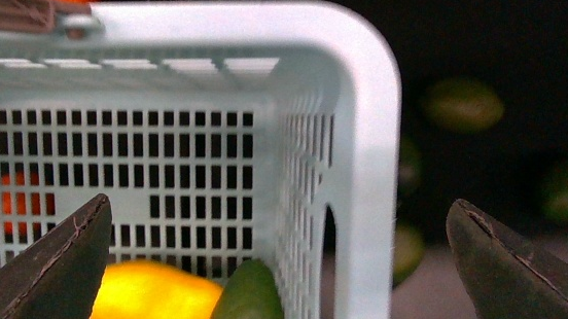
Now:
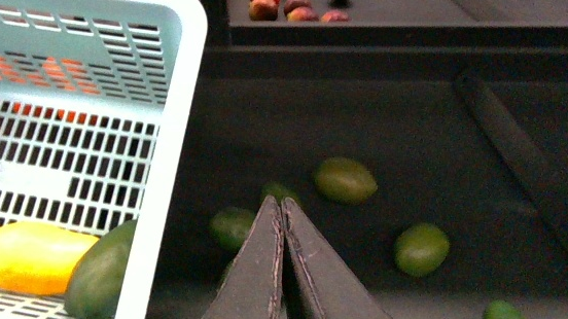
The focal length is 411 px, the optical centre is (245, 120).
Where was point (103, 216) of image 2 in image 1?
[200, 233]
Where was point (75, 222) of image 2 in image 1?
[170, 245]
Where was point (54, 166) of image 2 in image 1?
[123, 183]
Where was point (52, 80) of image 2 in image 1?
[88, 83]
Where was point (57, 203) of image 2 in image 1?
[141, 227]
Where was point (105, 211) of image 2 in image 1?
[201, 228]
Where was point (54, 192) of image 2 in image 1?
[134, 217]
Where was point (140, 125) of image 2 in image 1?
[217, 115]
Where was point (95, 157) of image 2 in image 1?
[169, 166]
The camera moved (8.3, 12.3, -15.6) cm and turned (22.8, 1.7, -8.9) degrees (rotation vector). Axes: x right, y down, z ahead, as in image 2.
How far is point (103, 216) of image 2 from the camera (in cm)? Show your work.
Same point in image 1: (200, 233)
Lens distortion: small
Corrected for the turn = (200, 233) rotated by (-22.8, -1.7, 8.9) degrees = (141, 431)
Disparity in y = 431 - 216 = 215 px
Pixels from centre = 431 - 120 = 311 px
Depth = (focal length × move down - pixels from centre × move ahead) / disparity = (411 × 12.3 - 311 × (-15.6)) / 215 = (5055.3 - (-4851.6)) / 215 = 9906.9 / 215 = 46.1 cm
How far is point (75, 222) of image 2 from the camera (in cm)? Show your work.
Same point in image 1: (170, 245)
Lens distortion: small
Corrected for the turn = (170, 245) rotated by (-22.8, -1.7, 8.9) degrees = (100, 443)
Disparity in y = 443 - 222 = 221 px
Pixels from centre = 443 - 120 = 323 px
Depth = (focal length × move down - pixels from centre × move ahead) / disparity = (411 × 12.3 - 323 × (-15.6)) / 221 = (5055.3 - (-5038.8)) / 221 = 10094.1 / 221 = 45.7 cm
